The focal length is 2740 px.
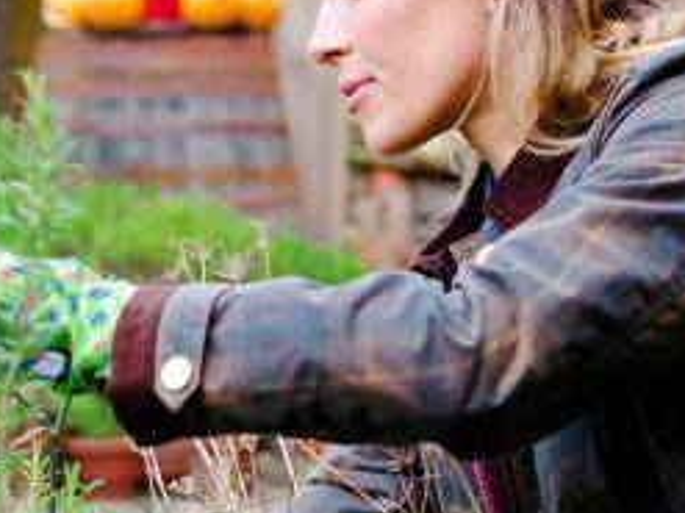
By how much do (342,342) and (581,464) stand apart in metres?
0.34

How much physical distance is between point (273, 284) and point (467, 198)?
0.54 metres

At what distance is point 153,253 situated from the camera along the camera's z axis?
6.04 meters

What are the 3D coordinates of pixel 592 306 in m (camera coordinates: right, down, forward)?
(0.15, 0.03, 1.69)

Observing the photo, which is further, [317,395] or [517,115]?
[517,115]

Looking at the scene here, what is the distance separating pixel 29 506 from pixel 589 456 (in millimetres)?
477

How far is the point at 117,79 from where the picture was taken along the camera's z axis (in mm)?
7288

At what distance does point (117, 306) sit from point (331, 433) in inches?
6.0

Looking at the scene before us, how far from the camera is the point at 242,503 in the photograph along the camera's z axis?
197cm

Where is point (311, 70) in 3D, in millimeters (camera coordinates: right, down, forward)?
(-81, -488, 7229)

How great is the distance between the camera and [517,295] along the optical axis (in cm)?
168

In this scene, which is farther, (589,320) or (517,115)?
(517,115)

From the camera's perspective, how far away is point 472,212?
7.28ft

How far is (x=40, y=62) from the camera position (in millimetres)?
6633

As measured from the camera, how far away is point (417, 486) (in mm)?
2301

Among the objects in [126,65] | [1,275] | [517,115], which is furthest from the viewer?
[126,65]

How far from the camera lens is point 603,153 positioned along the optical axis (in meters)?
1.85

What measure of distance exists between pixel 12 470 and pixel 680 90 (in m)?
0.57

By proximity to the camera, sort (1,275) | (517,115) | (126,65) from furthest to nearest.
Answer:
(126,65), (517,115), (1,275)

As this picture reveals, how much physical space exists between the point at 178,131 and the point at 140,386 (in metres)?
5.53

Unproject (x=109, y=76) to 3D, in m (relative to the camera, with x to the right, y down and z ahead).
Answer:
(-0.62, -0.48, 7.29)

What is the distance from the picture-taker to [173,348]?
1.65 meters
